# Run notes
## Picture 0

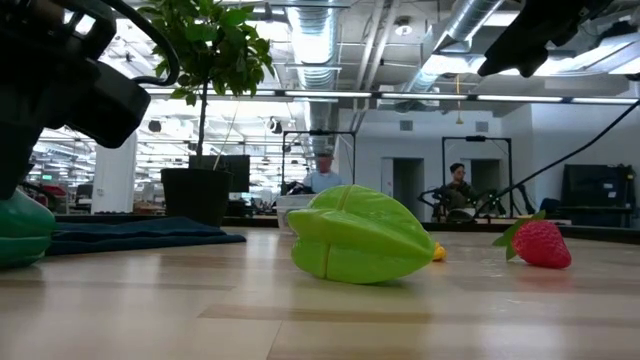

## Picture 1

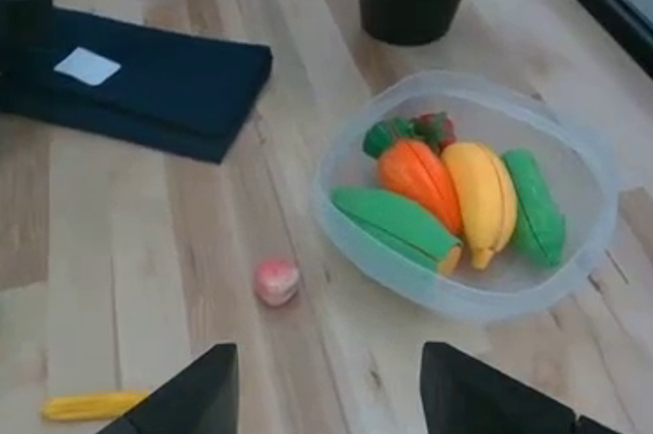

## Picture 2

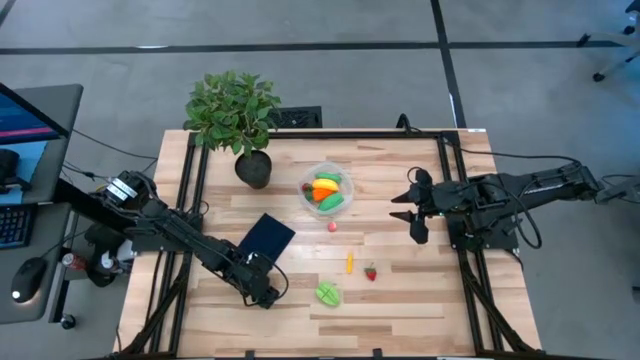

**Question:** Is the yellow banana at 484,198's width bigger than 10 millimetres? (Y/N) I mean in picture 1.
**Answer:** Y.

